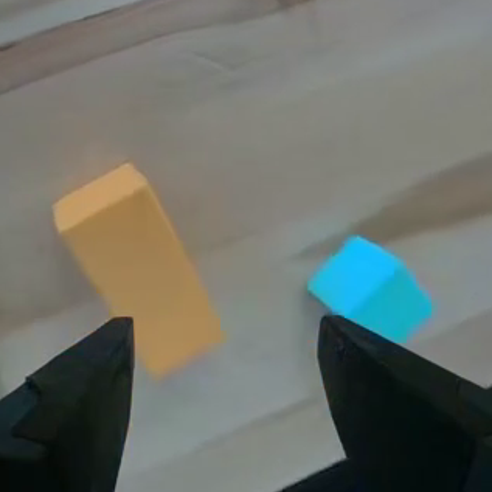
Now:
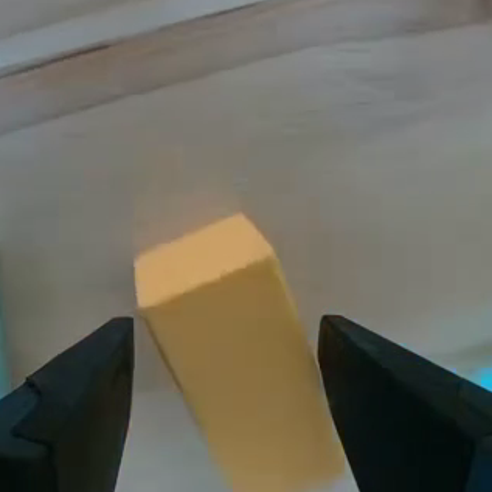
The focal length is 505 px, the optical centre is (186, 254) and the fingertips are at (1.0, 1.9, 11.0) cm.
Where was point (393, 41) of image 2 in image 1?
[219, 29]
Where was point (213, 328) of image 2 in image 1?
[113, 238]
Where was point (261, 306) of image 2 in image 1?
[147, 224]
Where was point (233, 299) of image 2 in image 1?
[124, 217]
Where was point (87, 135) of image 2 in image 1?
[5, 113]
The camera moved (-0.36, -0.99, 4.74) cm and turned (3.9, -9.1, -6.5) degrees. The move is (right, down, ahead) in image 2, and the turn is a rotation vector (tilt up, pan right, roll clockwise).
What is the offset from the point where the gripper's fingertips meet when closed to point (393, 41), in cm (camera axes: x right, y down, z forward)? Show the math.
Match in image 1: (219, 29)
Lens distortion: small
Without the rotation = (219, 29) rotated by (-3.9, 9.1, 6.5) degrees = (323, 73)
Shift in x = 323 - 393 = -70 px
Pixels from centre = 323 - 186 = 137 px
Depth = (focal length · move right - pixels from centre · move ahead) / shift = (505 · (-0.36) - 137 · 4.74) / (-70) = (-181.8 - 649.38) / (-70) = -831.18 / (-70) = 11.9 cm
Right of the camera = (x - centre x) · depth / focal length = (393 - 186) · 11.9 / 505 = 4.9 cm
Down from the camera = (y - centre y) · depth / focal length = (41 - 254) · 11.9 / 505 = -5.0 cm
Offset = (right, down, depth) - fingertips = (4.9, -5.0, 11.9) - (1.0, 1.9, 11.0) = (3.9, -6.9, 0.9) cm
Is that point where the fingertips would close? no
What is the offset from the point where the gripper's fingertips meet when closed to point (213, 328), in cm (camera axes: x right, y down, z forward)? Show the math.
Match in image 1: (113, 238)
Lens distortion: small
Without the rotation = (113, 238) rotated by (-3.9, 9.1, 6.5) degrees = (194, 269)
Shift in y = 269 - 328 = -59 px
Pixels from centre = 269 - 254 = 15 px
Depth = (focal length · move down - pixels from centre · move ahead) / shift = (505 · (-0.99) - 15 · 4.74) / (-59) = (-499.95 - 71.1) / (-59) = -571.05 / (-59) = 9.7 cm
Right of the camera = (x - centre x) · depth / focal length = (213 - 186) · 9.7 / 505 = 0.5 cm
Down from the camera = (y - centre y) · depth / focal length = (328 - 254) · 9.7 / 505 = 1.4 cm
Offset = (right, down, depth) - fingertips = (0.5, 1.4, 9.7) - (1.0, 1.9, 11.0) = (-0.5, -0.5, -1.3) cm
Is that point where the fingertips would close? yes
